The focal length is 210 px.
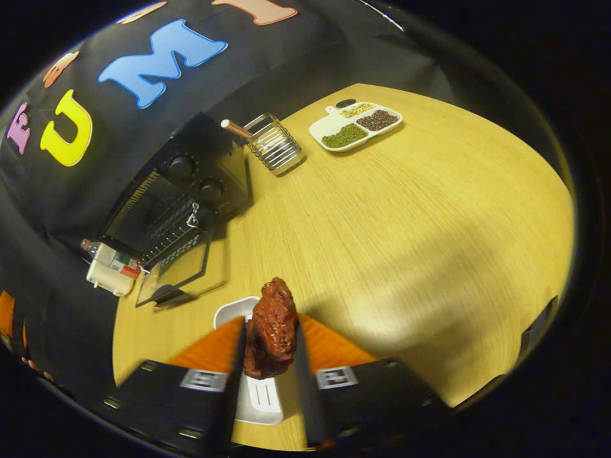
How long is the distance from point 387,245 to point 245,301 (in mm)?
145

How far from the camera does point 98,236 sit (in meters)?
0.267

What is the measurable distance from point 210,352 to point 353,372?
0.230 ft

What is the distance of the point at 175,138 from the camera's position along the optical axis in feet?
0.695

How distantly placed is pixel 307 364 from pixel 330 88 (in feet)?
2.239

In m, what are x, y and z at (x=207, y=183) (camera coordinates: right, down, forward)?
(-0.142, -0.079, 0.273)

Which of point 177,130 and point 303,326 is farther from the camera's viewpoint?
point 177,130

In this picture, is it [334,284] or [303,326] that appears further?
[334,284]

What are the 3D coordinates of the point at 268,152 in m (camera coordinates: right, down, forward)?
(-0.056, -0.144, 0.316)

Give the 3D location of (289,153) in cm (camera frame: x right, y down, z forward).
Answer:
(-2.2, -14.1, 31.7)

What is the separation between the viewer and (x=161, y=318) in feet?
0.953

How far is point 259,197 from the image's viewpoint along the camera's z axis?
338 mm

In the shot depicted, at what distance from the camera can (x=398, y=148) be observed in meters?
0.239

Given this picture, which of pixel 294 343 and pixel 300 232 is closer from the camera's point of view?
pixel 294 343

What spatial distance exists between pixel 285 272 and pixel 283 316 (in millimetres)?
111

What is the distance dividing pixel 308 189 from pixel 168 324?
359 mm

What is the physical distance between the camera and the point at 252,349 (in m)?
0.101

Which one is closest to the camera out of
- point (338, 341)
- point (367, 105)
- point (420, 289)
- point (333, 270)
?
point (338, 341)

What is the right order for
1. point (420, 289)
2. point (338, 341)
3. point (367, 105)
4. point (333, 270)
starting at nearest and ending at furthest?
point (338, 341)
point (420, 289)
point (333, 270)
point (367, 105)

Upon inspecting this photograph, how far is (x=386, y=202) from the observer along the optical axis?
20.7cm

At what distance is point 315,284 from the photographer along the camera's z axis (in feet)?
0.638

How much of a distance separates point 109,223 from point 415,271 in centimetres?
48.9

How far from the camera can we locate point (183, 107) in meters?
0.408
